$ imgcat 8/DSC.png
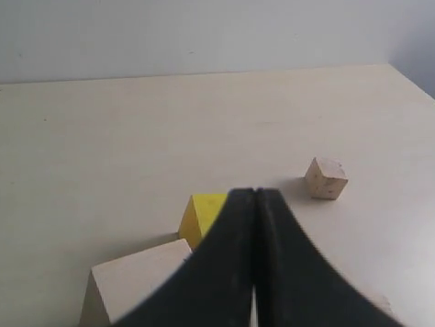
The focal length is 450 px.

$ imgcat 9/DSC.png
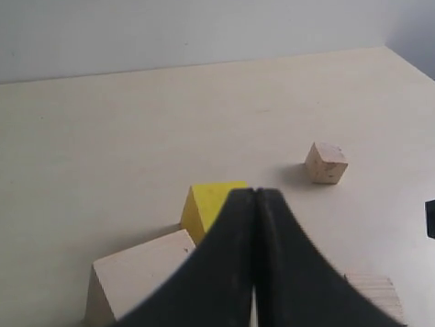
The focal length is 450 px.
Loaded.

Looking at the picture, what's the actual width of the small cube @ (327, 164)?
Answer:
About 0.06 metres
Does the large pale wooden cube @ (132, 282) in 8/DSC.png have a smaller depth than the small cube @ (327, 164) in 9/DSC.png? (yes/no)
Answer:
Yes
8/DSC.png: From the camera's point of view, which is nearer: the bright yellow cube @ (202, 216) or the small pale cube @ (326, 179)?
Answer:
The bright yellow cube
